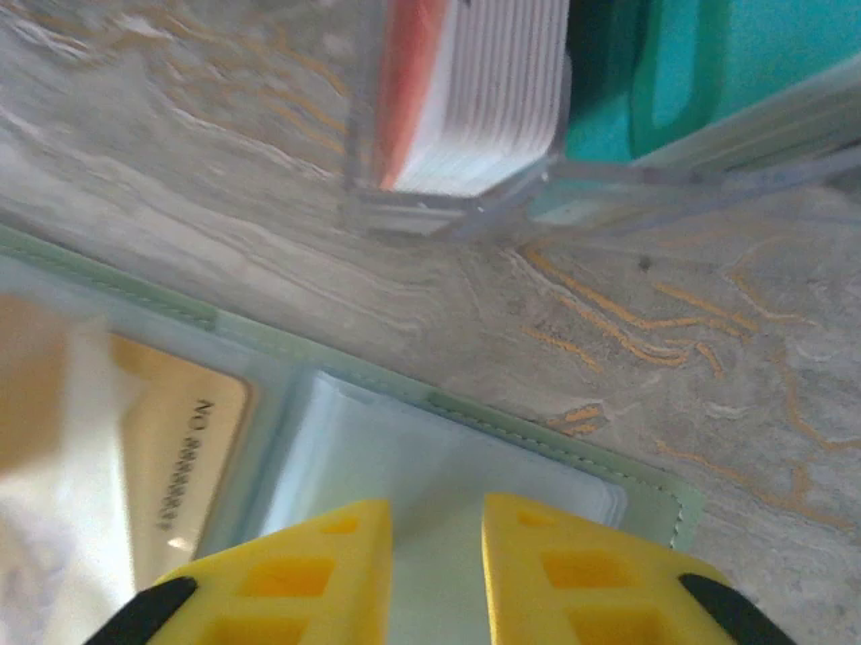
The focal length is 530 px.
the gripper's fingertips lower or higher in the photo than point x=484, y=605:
Higher.
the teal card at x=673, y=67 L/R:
Right.
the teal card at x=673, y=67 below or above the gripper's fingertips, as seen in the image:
Above.
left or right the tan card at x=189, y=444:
Left.
